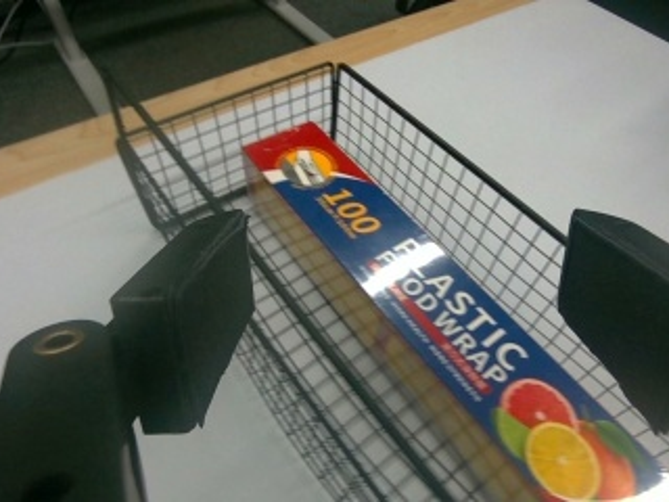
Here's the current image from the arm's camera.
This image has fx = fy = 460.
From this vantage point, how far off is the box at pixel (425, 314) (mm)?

214 millimeters.

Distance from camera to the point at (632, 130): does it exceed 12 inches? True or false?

True.

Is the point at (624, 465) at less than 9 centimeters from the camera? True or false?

False.

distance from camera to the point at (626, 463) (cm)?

17.4 centimeters.

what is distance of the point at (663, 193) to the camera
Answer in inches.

13.8 inches.

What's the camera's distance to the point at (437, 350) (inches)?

8.0 inches.

